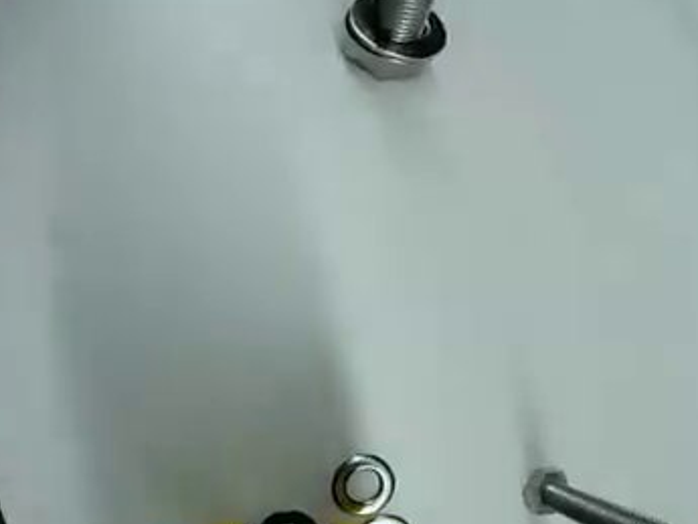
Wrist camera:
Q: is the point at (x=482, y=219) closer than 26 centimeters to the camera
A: yes
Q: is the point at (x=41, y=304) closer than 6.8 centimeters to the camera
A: no
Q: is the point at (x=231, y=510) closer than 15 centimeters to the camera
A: yes
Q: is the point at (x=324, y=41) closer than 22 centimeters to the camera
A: yes
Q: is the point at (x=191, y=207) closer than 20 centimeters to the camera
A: yes
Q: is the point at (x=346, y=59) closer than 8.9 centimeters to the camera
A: no
